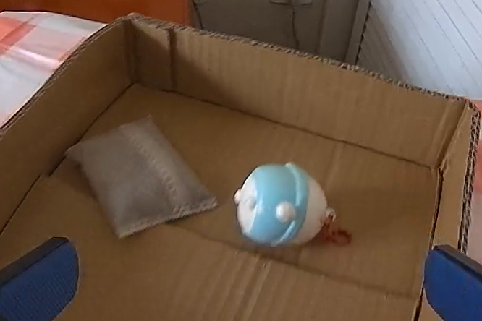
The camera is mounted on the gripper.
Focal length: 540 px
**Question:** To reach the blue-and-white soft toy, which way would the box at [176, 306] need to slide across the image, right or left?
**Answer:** right

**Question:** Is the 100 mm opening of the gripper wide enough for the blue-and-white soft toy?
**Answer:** yes

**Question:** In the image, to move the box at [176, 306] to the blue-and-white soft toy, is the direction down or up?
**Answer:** up

